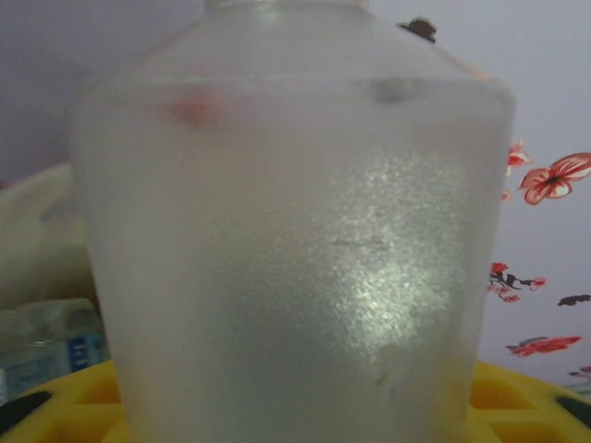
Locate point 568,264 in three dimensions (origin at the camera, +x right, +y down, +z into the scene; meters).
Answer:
(0.344, 0.055, 0.453)

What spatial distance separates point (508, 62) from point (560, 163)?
0.423ft

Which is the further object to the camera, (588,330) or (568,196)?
(588,330)

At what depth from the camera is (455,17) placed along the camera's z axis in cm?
23.9

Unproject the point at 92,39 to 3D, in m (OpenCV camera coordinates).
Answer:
(-0.146, -0.132, 0.259)

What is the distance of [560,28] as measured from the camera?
0.242 m

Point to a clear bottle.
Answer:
(295, 240)

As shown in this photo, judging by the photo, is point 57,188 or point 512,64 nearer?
point 57,188

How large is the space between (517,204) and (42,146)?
0.475m

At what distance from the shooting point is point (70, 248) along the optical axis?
24.6 cm

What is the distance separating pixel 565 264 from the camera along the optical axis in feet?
1.487

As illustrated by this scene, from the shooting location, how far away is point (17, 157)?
0.352 m

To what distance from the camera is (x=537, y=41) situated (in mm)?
248

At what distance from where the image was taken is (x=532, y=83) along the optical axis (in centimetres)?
27.2

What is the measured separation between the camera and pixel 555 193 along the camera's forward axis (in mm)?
359

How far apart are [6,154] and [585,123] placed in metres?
0.523

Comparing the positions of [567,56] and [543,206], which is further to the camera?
[543,206]

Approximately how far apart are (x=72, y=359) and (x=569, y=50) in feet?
1.208

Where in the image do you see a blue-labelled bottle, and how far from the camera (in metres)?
(46, 355), 0.177 metres
